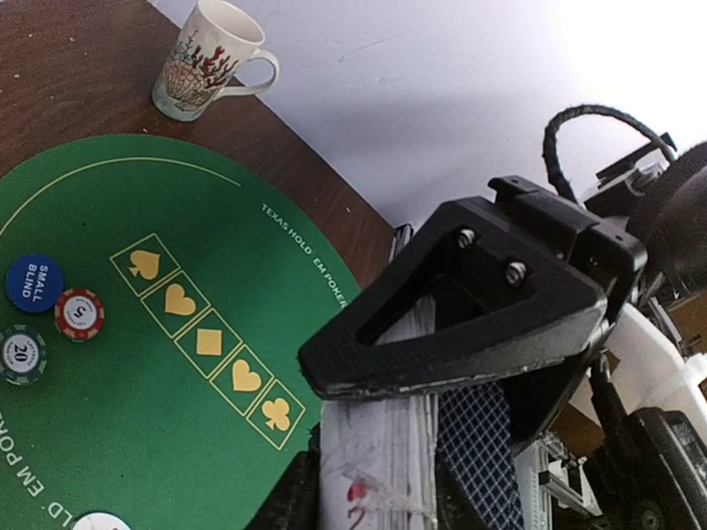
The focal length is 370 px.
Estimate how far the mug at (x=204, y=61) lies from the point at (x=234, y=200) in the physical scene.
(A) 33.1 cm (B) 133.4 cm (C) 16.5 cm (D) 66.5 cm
(C) 16.5 cm
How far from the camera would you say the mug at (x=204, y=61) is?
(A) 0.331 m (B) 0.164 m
(A) 0.331 m
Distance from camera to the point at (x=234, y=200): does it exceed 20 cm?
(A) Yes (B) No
(A) Yes
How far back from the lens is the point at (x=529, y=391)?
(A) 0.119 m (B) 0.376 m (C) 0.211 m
(A) 0.119 m
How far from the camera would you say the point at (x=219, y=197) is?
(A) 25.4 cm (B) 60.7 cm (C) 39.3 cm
(C) 39.3 cm
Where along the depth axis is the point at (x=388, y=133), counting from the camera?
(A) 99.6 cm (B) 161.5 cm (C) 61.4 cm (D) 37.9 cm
(C) 61.4 cm
